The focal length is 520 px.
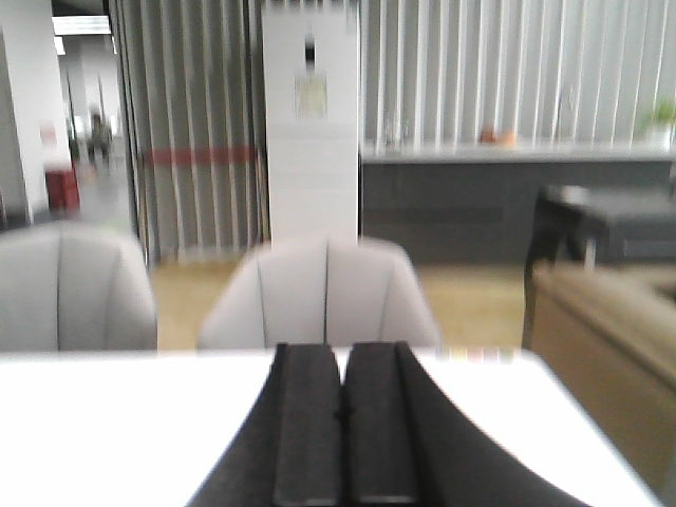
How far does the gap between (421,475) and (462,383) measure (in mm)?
816

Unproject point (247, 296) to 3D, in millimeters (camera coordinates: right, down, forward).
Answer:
(-180, 114, 1078)

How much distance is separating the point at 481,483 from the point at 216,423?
735 mm

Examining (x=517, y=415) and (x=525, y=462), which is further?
(x=517, y=415)

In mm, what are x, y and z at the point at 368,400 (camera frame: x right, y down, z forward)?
(6, 30, 98)

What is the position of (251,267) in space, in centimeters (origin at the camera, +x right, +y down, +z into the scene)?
(-17.6, 5.6, 110.5)

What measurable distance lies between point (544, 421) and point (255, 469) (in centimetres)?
77.4

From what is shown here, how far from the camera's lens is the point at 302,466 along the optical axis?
7.8cm

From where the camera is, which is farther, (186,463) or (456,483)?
(186,463)

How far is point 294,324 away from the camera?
43.48 inches

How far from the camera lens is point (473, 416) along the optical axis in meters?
0.761

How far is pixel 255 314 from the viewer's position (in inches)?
42.61

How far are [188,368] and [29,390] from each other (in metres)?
0.243

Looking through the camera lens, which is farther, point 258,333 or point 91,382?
point 258,333

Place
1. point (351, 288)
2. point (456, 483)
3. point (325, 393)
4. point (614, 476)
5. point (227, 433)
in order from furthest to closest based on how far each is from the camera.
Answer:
point (351, 288)
point (227, 433)
point (614, 476)
point (325, 393)
point (456, 483)

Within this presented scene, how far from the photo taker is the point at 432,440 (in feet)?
0.265

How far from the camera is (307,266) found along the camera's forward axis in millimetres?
1119

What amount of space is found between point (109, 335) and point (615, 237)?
157.3cm

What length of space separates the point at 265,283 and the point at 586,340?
90.4cm

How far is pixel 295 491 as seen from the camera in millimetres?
73

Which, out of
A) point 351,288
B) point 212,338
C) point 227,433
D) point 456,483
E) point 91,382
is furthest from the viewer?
point 351,288

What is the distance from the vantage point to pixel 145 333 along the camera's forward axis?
110.7 cm

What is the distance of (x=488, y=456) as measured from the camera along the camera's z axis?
0.077 m
